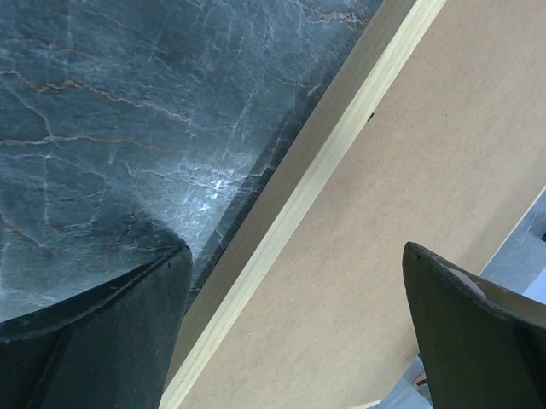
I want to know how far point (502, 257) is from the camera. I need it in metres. 0.470 metres from the camera.
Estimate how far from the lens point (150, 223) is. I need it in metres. Roughly 0.137 metres from the viewpoint.
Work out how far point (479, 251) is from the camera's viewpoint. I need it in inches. Its depth is about 14.0 inches.
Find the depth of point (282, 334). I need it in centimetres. It's roughly 21.7 centimetres from the lens.
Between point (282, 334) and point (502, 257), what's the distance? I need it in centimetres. They're about 39.4 centimetres apart.
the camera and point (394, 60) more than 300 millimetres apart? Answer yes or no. No.
